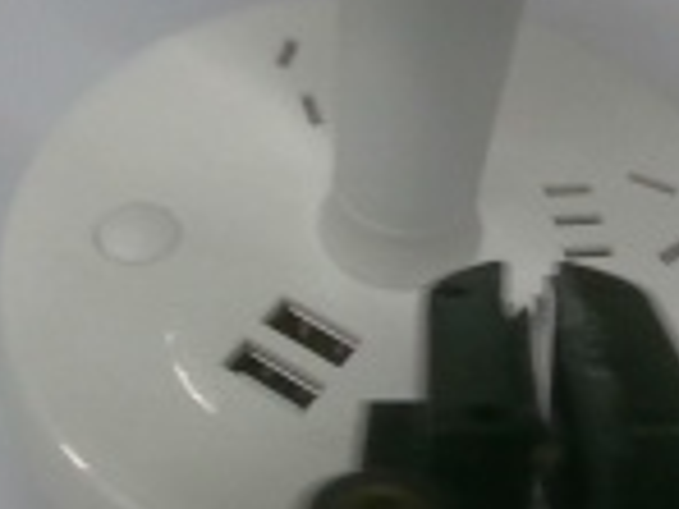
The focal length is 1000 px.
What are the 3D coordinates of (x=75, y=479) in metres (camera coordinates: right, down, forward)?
(-0.032, 0.028, 0.126)

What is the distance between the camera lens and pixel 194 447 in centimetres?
12.6

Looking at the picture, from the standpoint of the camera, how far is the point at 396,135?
0.124m

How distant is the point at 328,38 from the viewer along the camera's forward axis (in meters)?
0.175

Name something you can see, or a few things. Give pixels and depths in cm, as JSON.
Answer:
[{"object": "round button", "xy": [139, 236], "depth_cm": 14.7}]

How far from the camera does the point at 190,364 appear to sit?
5.27 inches

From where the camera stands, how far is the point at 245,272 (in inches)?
5.64

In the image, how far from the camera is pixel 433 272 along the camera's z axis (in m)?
0.142

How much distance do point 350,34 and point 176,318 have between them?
0.153ft

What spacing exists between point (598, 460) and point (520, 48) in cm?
11.7

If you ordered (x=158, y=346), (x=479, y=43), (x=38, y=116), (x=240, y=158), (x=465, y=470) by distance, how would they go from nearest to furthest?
(x=465, y=470) < (x=479, y=43) < (x=158, y=346) < (x=240, y=158) < (x=38, y=116)

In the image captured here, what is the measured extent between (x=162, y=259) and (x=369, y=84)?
0.141 feet

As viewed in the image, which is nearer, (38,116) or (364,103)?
(364,103)

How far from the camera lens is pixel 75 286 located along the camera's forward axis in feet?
0.463

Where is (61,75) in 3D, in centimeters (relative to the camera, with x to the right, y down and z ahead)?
(-5.6, -3.6, 21.1)

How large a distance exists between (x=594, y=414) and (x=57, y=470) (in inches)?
2.93

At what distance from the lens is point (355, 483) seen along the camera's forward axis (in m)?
0.075

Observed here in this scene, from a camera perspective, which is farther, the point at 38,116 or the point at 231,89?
the point at 38,116
